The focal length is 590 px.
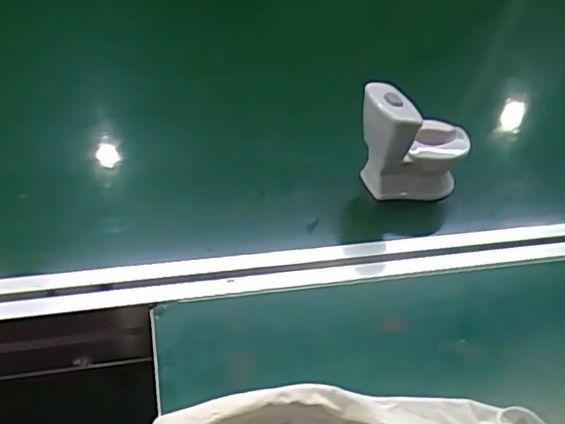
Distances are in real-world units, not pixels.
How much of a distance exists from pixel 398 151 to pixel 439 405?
21.9cm

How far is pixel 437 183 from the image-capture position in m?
0.550

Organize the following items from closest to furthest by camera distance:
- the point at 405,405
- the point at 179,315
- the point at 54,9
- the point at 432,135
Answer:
the point at 405,405 → the point at 179,315 → the point at 432,135 → the point at 54,9

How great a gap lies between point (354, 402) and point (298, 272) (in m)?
0.126

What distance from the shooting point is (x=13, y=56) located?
889mm

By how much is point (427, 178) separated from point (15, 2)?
72.6 centimetres

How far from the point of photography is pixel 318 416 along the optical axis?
1.174ft

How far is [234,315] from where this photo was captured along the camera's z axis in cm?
44.7

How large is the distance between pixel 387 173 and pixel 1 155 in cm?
64.3

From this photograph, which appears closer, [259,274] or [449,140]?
[259,274]

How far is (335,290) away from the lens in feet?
1.508

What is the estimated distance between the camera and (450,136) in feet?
1.809

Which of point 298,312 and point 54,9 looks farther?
point 54,9

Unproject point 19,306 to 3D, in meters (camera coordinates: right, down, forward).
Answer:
(-0.184, 0.066, 0.413)

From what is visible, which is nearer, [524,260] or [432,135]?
[524,260]

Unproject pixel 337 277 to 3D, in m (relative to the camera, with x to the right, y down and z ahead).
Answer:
(0.044, 0.052, 0.467)

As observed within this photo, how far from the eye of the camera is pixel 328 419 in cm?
35.9

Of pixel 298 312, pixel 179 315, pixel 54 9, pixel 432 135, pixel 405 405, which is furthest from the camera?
pixel 54 9

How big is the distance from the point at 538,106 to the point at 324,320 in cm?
175.5

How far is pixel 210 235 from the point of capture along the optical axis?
738mm

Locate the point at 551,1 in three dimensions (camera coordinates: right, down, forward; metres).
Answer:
(0.660, -0.516, 1.447)

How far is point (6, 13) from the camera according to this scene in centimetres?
89.9

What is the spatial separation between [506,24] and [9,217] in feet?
3.951
